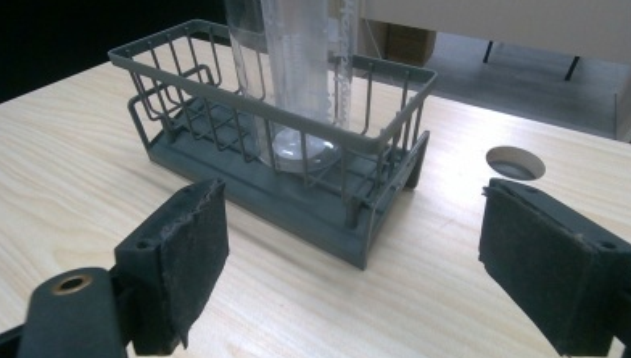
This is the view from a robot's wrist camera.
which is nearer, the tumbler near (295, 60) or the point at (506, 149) The tumbler near (295, 60).
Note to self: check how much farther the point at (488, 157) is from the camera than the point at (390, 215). 55 mm.
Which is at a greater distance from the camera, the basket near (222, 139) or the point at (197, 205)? The basket near (222, 139).
